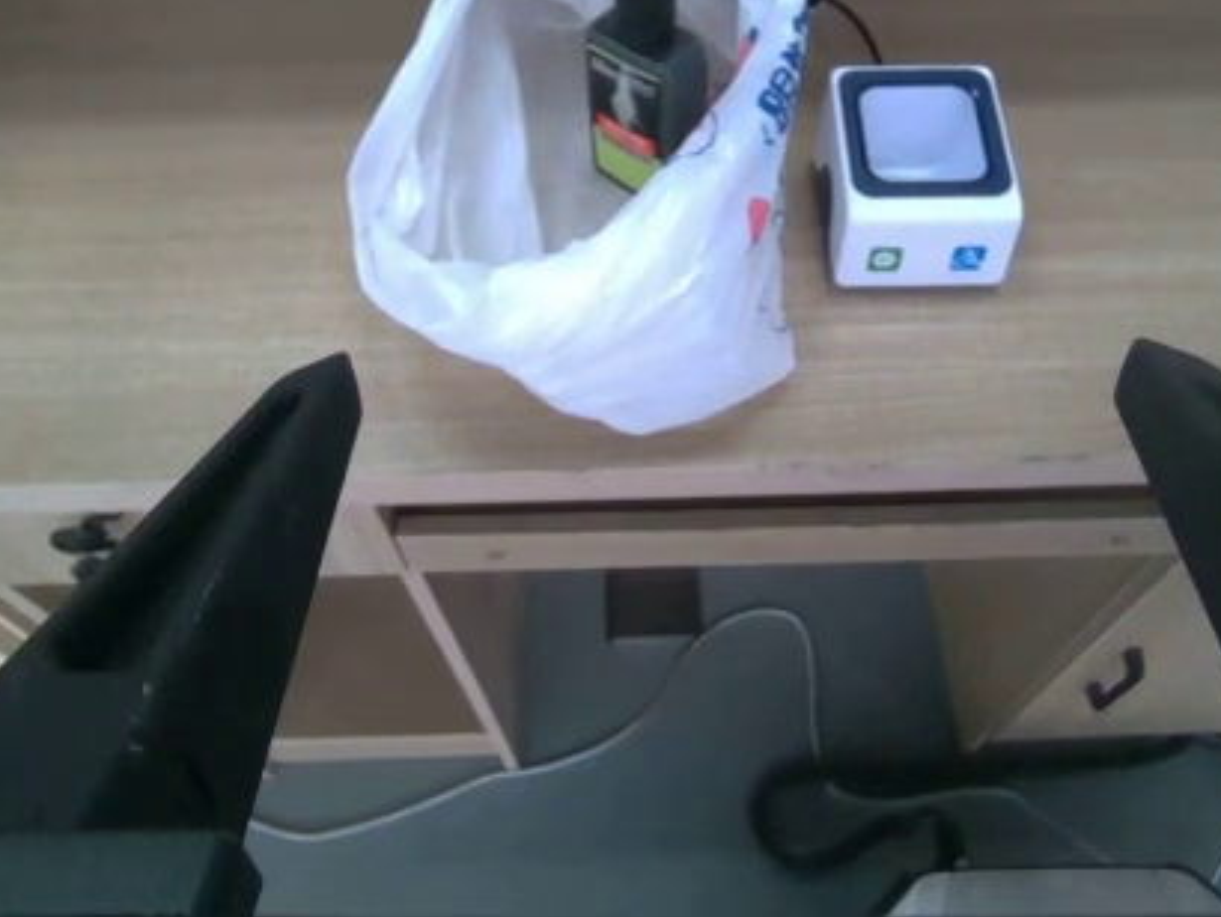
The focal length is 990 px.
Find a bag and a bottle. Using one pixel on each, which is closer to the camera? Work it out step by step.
Bag: at (579, 284), depth ≈ 42.6 cm
Bottle: at (647, 61), depth ≈ 50.2 cm
Comparison: 42.6 < 50.2
Closer to the camera: bag
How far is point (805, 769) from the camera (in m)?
1.089
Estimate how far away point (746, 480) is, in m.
0.487
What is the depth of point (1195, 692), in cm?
93.1
